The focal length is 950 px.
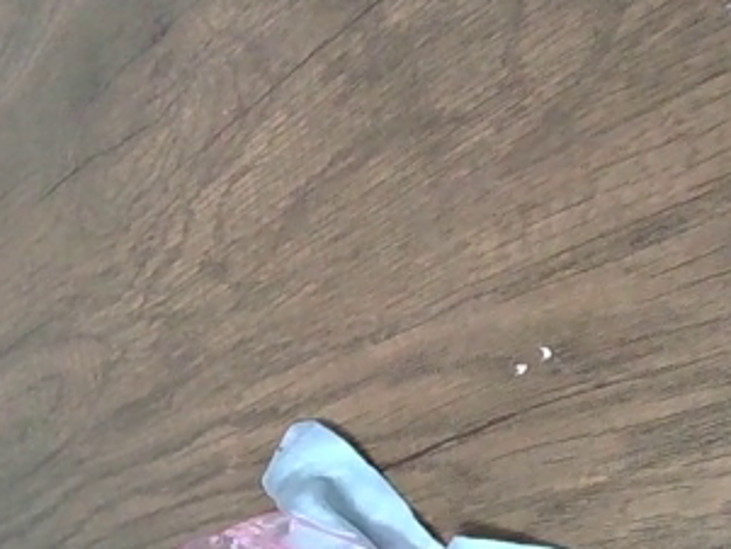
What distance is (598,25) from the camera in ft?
0.652

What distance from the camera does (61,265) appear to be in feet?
1.194

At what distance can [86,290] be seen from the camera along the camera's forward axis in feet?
1.154

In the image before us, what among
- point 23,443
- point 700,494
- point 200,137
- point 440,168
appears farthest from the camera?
point 23,443

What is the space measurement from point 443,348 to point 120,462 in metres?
0.156

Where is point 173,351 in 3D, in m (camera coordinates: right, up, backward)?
(-0.061, -0.025, -0.314)

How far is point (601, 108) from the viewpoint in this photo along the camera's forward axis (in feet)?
0.652

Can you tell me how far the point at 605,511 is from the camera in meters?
0.199

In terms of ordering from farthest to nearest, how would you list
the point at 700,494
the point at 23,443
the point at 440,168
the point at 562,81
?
the point at 23,443 → the point at 440,168 → the point at 562,81 → the point at 700,494

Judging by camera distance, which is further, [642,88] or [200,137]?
[200,137]

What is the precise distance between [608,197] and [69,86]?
0.229 meters

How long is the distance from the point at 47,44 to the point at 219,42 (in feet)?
0.345

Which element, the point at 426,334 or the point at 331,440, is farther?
the point at 331,440

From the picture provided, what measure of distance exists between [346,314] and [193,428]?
8.1cm

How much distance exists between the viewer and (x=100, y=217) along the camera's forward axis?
0.344 meters

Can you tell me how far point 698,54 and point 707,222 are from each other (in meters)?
0.033

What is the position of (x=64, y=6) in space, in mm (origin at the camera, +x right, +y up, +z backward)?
(-107, 97, -358)

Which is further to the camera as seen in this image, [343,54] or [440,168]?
[343,54]

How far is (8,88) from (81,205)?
0.235 feet

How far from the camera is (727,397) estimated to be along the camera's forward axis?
0.179 meters

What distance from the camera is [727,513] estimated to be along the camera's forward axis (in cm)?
17.9

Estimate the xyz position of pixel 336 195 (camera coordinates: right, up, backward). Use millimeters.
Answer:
(-7, 21, -258)

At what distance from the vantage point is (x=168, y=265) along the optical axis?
0.315 m
